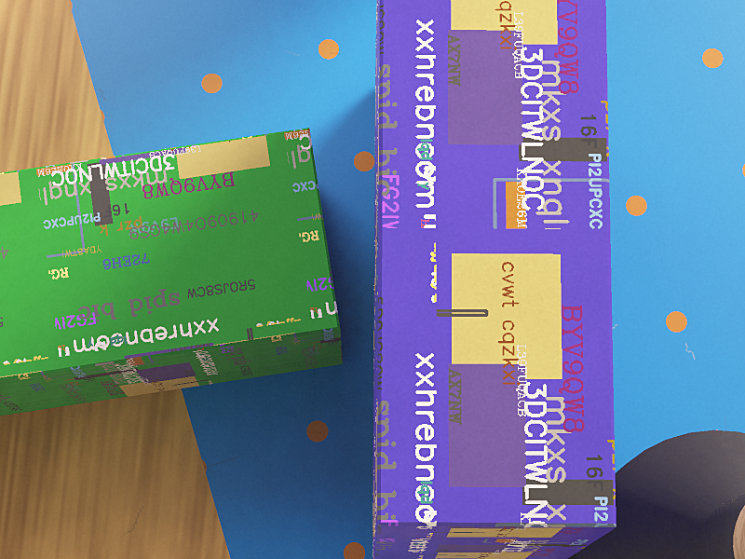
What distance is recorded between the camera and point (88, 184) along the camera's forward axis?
659mm

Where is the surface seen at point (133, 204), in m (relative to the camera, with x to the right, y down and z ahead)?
(-0.080, -0.025, 0.658)

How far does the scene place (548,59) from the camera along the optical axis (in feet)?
1.44

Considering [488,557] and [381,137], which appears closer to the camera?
[381,137]

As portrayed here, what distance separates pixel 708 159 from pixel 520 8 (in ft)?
1.02

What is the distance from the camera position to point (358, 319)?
724mm

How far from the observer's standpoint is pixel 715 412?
718mm

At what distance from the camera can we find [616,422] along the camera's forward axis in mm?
717

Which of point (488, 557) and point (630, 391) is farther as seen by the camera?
point (630, 391)

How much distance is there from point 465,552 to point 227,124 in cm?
28.6

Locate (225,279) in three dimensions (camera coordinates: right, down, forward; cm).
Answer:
(-4.9, 0.0, 65.3)

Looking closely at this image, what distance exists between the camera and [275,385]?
719mm

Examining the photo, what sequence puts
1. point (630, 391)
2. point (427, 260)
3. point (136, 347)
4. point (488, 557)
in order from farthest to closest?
1. point (630, 391)
2. point (136, 347)
3. point (488, 557)
4. point (427, 260)

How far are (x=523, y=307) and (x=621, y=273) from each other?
0.31 m

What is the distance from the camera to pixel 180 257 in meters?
0.65

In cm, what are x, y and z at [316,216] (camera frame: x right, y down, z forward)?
(-1.9, -2.1, 65.7)

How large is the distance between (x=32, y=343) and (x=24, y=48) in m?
0.15

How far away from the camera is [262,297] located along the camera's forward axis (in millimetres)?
651

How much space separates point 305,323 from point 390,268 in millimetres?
223

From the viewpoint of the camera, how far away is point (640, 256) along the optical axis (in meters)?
0.73

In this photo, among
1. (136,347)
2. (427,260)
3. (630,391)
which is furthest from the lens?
(630,391)

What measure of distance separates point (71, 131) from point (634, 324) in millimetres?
223
